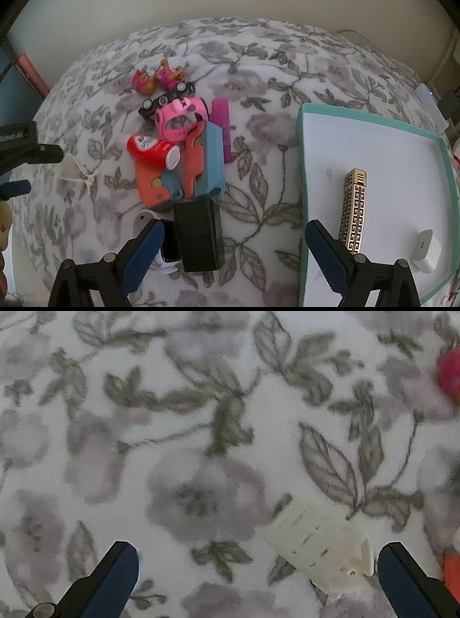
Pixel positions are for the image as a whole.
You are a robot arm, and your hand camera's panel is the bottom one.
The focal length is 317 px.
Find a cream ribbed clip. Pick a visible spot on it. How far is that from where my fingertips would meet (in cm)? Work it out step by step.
Where the fingertips would meet: at (255, 540), depth ~ 13.1 cm
Cream ribbed clip: at (322, 550), depth ~ 13.3 cm
Ahead = object depth - fingertip depth = 13.3 - 13.1 = 0.2 cm
Right of the fingertips ~ 2.9 cm
Down from the fingertips ~ 0.6 cm
Total distance = sqrt(ahead**2 + right**2 + down**2) = sqrt(0.2**2 + 2.9**2 + 0.6**2) = 3.0 cm
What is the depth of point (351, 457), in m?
0.19
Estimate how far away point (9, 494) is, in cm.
18.2
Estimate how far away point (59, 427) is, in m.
0.19
